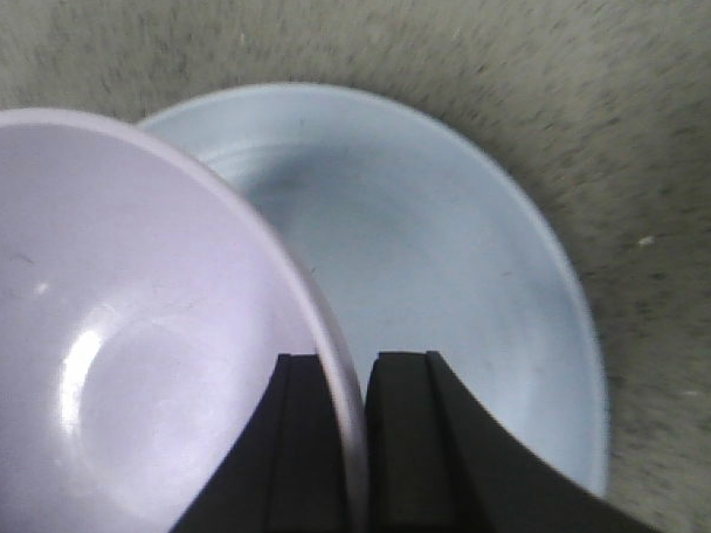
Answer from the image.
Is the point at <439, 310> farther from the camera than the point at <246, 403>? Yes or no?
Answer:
yes
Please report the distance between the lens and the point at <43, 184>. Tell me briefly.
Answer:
The point at <43, 184> sits about 0.134m away.
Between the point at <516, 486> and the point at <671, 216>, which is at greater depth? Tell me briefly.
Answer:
The point at <671, 216>.
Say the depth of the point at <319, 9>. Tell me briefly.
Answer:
It's roughly 0.245m from the lens.
